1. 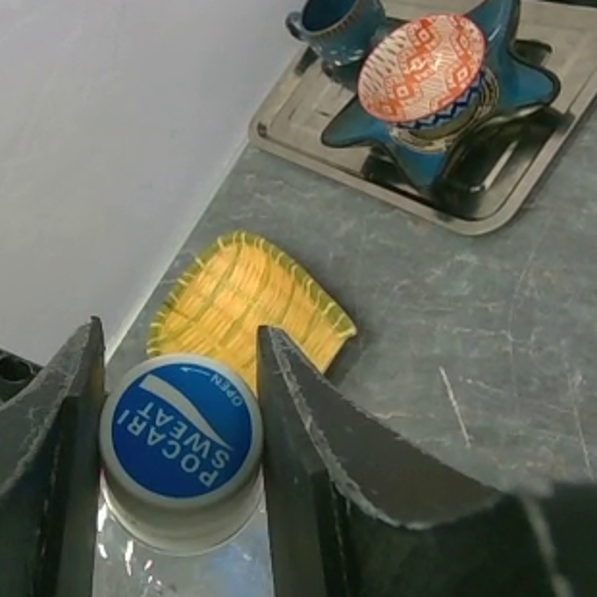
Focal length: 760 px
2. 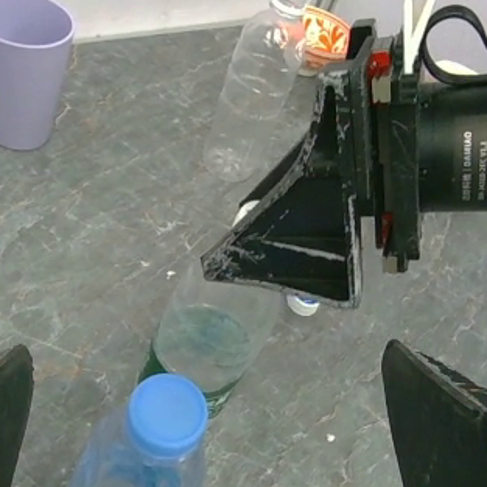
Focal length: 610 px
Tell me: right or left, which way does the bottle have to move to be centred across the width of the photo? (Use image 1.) Right
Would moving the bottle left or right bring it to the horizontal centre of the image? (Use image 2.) Right
